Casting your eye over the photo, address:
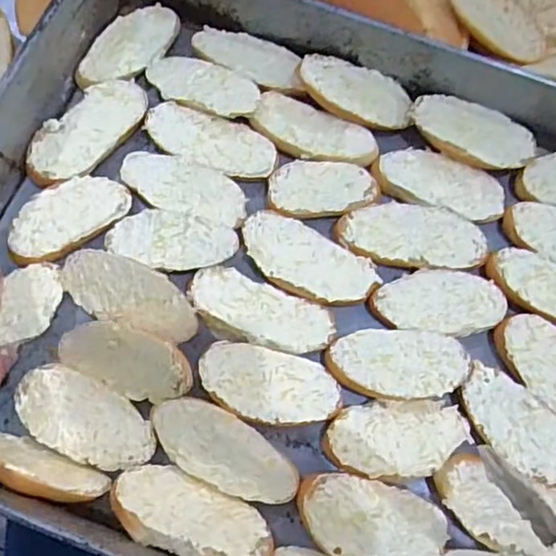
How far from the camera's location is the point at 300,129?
42.0 centimetres

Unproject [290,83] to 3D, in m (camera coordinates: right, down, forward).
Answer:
(0.009, -0.143, 0.428)

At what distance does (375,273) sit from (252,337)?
9.3cm

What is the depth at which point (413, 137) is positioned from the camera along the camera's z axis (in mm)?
437

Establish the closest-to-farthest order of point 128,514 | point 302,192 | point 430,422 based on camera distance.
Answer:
point 128,514 → point 430,422 → point 302,192

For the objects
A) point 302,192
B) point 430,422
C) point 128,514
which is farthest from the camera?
point 302,192

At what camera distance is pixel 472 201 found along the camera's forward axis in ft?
1.35

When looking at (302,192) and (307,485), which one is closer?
(307,485)

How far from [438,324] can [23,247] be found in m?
0.28

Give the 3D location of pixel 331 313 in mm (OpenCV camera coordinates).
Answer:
(35, 24, 384)

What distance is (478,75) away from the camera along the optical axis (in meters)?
0.40

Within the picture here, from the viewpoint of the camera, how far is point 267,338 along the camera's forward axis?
377 mm

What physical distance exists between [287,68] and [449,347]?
234 millimetres

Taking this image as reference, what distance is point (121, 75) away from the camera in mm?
428

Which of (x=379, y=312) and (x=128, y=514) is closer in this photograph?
(x=128, y=514)

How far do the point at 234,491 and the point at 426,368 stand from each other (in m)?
0.14

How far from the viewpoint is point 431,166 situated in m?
0.42

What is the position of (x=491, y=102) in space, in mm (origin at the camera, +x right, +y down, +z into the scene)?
(153, -126, 418)

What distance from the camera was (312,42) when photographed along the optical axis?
429 millimetres

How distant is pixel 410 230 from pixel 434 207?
0.085 ft

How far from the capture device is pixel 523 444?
0.36 metres

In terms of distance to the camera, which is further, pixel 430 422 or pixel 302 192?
pixel 302 192

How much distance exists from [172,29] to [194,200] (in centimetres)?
14.2
